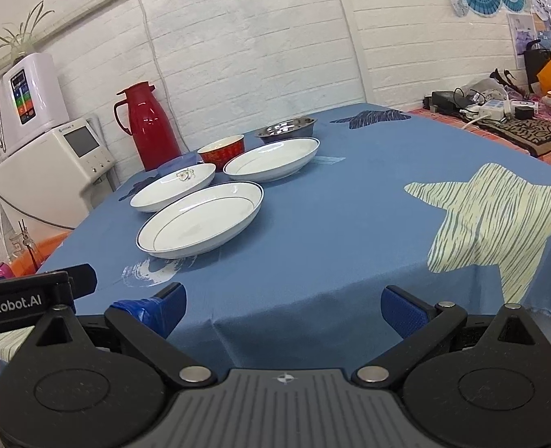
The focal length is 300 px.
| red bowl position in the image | (x=222, y=151) |
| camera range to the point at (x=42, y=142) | 28.5 in |
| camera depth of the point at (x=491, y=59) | 36.6 in |
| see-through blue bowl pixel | Not visible |
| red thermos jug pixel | (x=147, y=126) |
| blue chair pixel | Not in frame |
